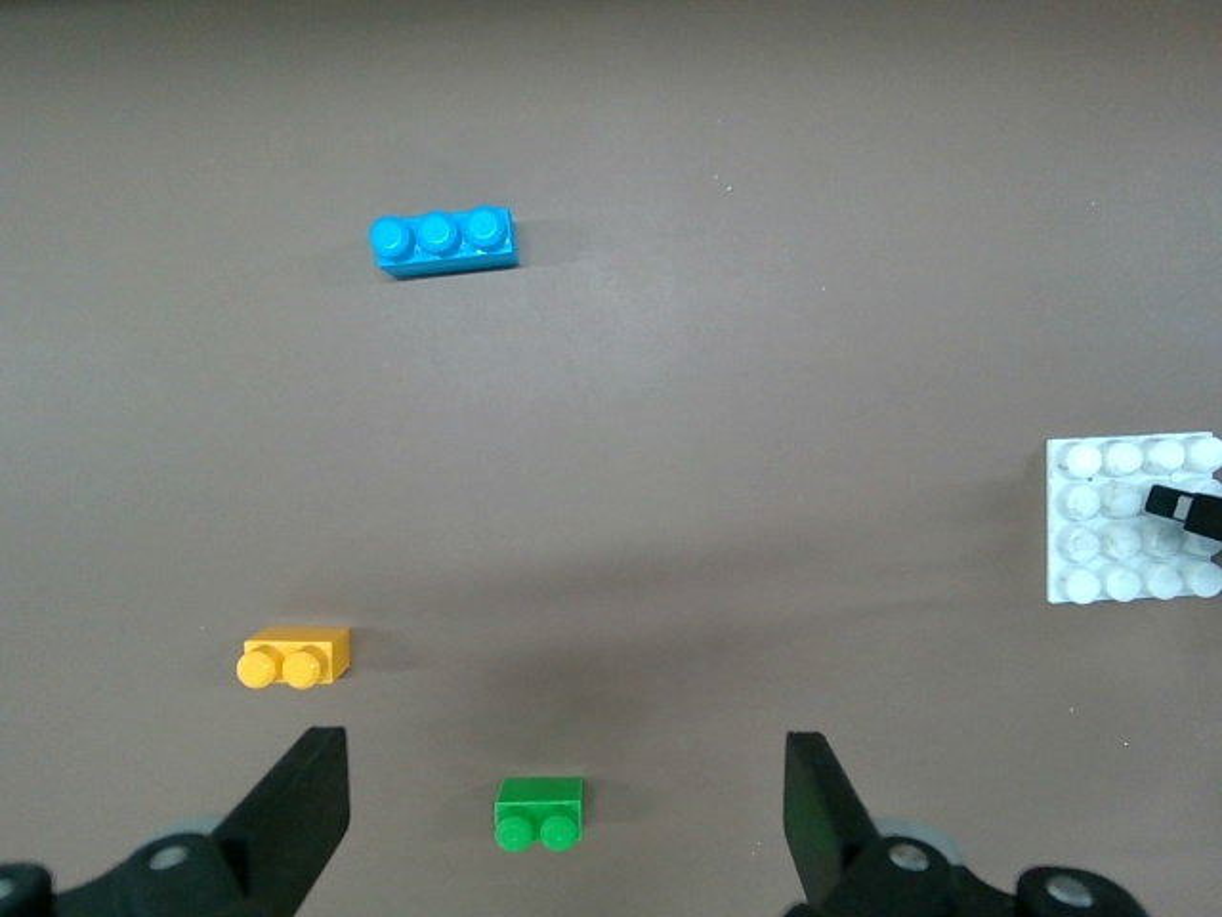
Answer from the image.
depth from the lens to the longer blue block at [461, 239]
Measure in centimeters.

50.2 cm

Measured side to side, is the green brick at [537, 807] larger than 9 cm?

no

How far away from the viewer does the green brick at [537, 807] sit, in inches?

21.1 in

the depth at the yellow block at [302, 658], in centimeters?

50.9 cm

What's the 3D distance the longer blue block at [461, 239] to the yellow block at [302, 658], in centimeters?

30.7 cm

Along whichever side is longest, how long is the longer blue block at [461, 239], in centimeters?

9.5 cm

